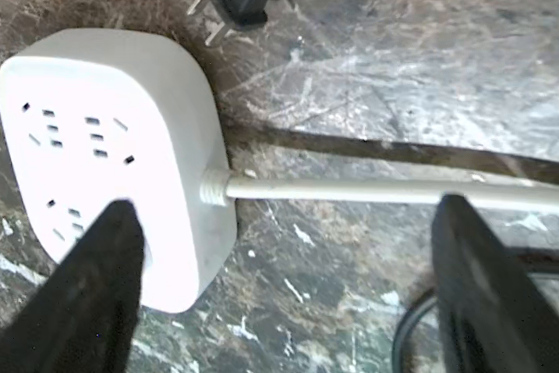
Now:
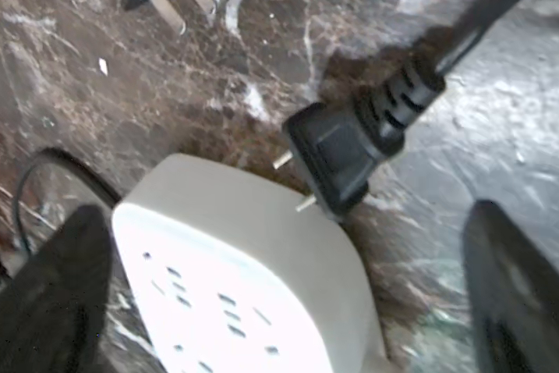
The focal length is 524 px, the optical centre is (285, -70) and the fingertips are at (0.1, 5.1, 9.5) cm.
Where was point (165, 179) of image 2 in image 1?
[48, 40]
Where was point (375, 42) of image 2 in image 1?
out of view
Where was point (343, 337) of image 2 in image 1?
[188, 136]
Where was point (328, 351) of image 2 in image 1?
[174, 146]
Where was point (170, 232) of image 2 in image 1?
[48, 69]
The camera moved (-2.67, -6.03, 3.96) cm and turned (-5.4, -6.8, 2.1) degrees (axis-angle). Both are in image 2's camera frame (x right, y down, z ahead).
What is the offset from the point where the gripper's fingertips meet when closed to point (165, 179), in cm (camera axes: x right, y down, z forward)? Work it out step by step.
Same point in image 1: (48, 40)
Lens distortion: small
Corrected for the turn = (48, 40) rotated by (5.4, 6.8, -2.1) degrees = (125, -7)
Disparity in y = -7 - 179 = -186 px
Pixels from centre = -7 - (-70) = 63 px
Depth = (focal length · move down - pixels from centre · move ahead) / disparity = (524 · (-6.03) - 63 · 3.96) / (-186) = (-3159.72 - 249.48) / (-186) = -3409.2 / (-186) = 18.3 cm
Right of the camera ≈ -4.2 cm
Down from the camera ≈ 8.1 cm
Offset = (right, down, depth) - fingertips = (-4.2, 8.1, 18.3) - (0.1, 5.1, 9.5) = (-4.3, 3.0, 8.8) cm
Between the fingers? no
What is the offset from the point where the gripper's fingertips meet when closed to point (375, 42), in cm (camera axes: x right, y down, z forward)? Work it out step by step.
Same point in image 1: out of view, so can't triangulate
Estimated depth ≈ 14.0 cm
Right of the camera ≈ 2.4 cm
Down from the camera ≈ 2.8 cm
Offset = (right, down, depth) - fingertips = (2.4, 2.8, 14.0) - (0.1, 5.1, 9.5) = (2.3, -2.3, 4.5) cm
Between the fingers? no
